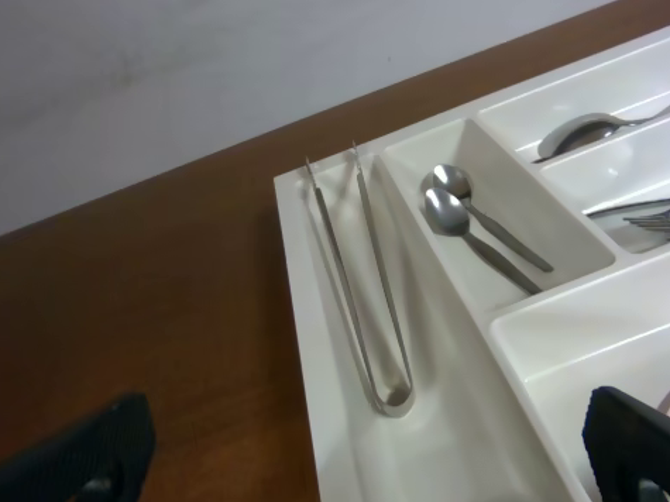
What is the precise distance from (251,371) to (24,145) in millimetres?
457

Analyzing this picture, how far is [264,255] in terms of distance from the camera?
1.345ft

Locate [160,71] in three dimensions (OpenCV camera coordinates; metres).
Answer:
(-0.202, -0.209, 0.548)

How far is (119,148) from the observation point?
0.593m

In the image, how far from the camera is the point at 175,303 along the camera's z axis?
40.2 centimetres

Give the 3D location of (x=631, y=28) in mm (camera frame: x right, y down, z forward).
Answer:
(344, -259, 501)

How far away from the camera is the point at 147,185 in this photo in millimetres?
607

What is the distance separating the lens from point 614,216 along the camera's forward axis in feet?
0.991

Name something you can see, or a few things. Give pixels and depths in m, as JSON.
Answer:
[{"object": "tray", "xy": [342, 419], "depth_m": 0.206}]

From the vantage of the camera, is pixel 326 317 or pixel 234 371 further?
pixel 234 371

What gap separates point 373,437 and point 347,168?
0.727 ft

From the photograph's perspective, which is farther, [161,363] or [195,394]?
[161,363]

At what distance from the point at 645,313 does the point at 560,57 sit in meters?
0.386

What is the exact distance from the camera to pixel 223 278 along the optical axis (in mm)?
405

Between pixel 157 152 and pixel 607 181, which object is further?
pixel 157 152

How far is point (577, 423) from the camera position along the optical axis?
0.217m

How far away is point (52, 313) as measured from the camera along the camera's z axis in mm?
454

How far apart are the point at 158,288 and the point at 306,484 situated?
0.249 meters
